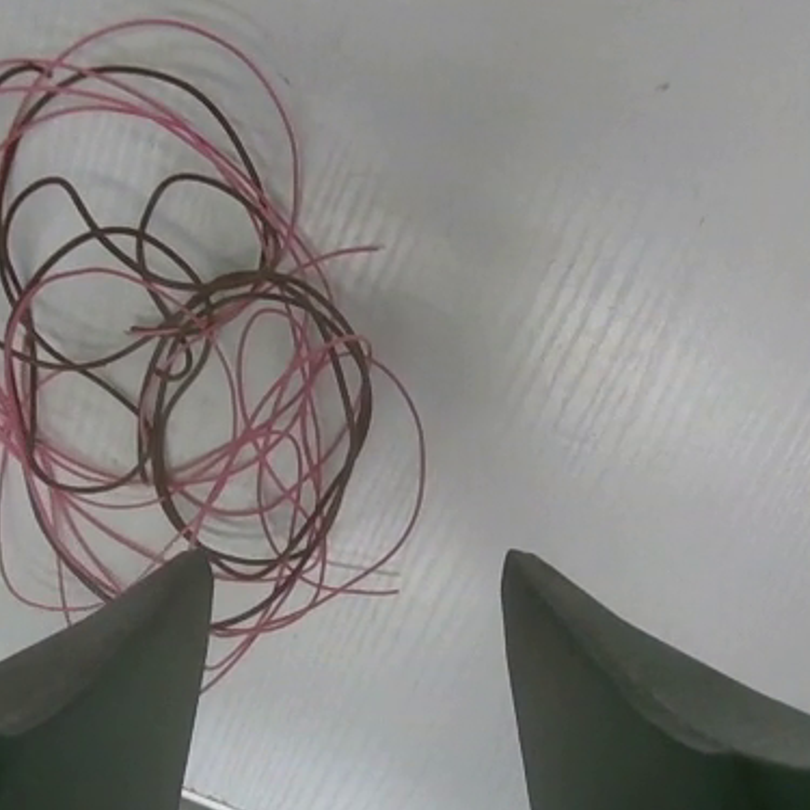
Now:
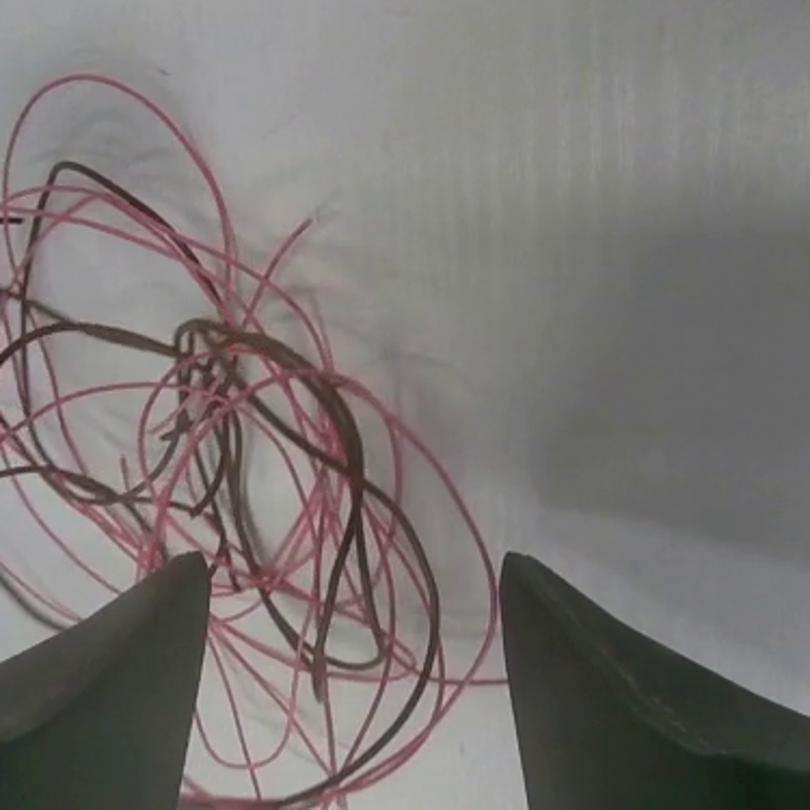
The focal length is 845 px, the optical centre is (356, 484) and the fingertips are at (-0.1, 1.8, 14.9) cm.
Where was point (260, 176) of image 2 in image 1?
[336, 193]
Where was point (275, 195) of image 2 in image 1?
[346, 212]
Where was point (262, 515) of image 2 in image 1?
[181, 432]
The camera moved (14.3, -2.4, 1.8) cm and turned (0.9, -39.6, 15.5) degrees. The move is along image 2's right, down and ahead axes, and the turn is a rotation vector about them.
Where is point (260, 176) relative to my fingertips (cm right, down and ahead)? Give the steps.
Match in image 1: (336, 193)
Lens distortion: small
Without the rotation = (336, 193) rotated by (-0.9, 39.6, -15.5) degrees = (902, 72)
Disparity in x = 902 - 260 = 642 px
Pixels from centre = 902 - 356 = 546 px
Depth = (focal length · move right - pixels from centre · move ahead) / disparity = (845 · 14.3 - 546 · 1.8) / 642 = (12083.5 - 982.8) / 642 = 11100.7 / 642 = 17.3 cm
Right of the camera = (x - centre x) · depth / focal length = (260 - 356) · 17.3 / 845 = -2.0 cm
Down from the camera = (y - centre y) · depth / focal length = (176 - 484) · 17.3 / 845 = -6.3 cm
Offset = (right, down, depth) - fingertips = (-2.0, -6.3, 17.3) - (-0.1, 1.8, 14.9) = (-1.9, -8.1, 2.4) cm
Between the fingers? no
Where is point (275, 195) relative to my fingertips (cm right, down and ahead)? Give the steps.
Match in image 1: (346, 212)
Lens distortion: small
Without the rotation = (346, 212) rotated by (-0.9, 39.6, -15.5) degrees = (923, 86)
Disparity in x = 923 - 275 = 648 px
Pixels from centre = 923 - 356 = 567 px
Depth = (focal length · move right - pixels from centre · move ahead) / disparity = (845 · 14.3 - 567 · 1.8) / 648 = (12083.5 - 1020.6) / 648 = 11062.9 / 648 = 17.1 cm
Right of the camera = (x - centre x) · depth / focal length = (275 - 356) · 17.1 / 845 = -1.6 cm
Down from the camera = (y - centre y) · depth / focal length = (195 - 484) · 17.1 / 845 = -5.8 cm
Offset = (right, down, depth) - fingertips = (-1.6, -5.8, 17.1) - (-0.1, 1.8, 14.9) = (-1.5, -7.6, 2.2) cm
Between the fingers? no
